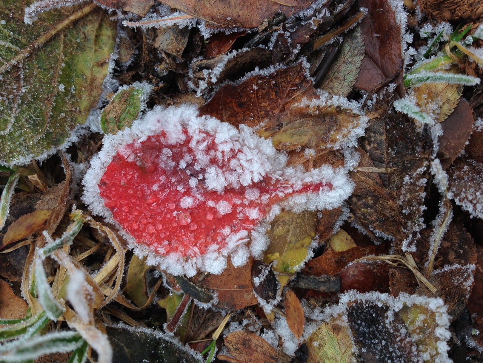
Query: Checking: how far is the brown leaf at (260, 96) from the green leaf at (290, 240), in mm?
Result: 24
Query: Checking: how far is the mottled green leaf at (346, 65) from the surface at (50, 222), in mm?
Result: 55
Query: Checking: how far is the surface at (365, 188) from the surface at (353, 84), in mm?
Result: 17
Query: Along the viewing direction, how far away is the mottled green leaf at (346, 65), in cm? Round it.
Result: 7
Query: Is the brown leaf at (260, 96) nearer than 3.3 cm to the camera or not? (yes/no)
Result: no
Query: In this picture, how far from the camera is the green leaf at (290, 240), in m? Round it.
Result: 0.07
